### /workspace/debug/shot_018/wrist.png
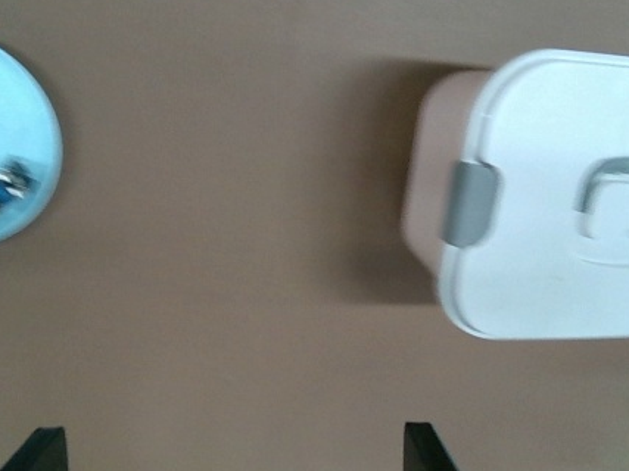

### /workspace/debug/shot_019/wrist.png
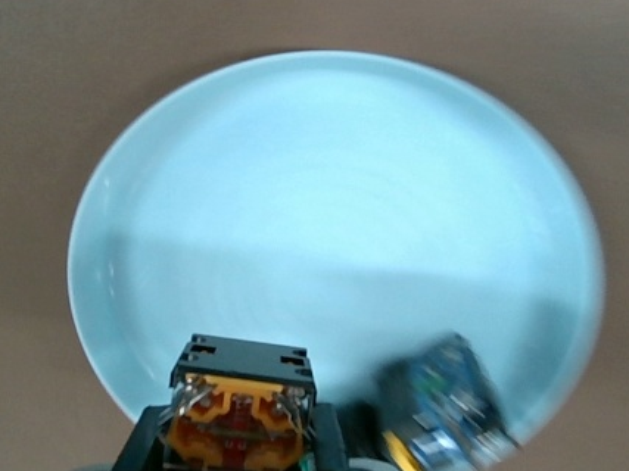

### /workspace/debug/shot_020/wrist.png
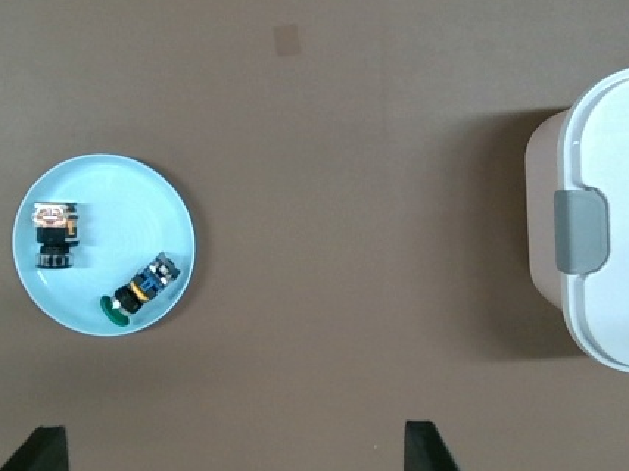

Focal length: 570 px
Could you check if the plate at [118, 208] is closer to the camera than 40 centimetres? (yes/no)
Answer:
No
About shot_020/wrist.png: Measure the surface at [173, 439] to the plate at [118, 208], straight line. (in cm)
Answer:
25.3 centimetres
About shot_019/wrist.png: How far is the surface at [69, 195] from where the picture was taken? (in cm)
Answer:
20.8 centimetres
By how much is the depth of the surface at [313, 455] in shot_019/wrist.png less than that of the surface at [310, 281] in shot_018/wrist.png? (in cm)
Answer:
46.2 centimetres
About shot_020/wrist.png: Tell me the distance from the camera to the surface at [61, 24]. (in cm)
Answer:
54.9 centimetres
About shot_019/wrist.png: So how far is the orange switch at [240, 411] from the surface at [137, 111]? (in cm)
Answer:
11.1 centimetres
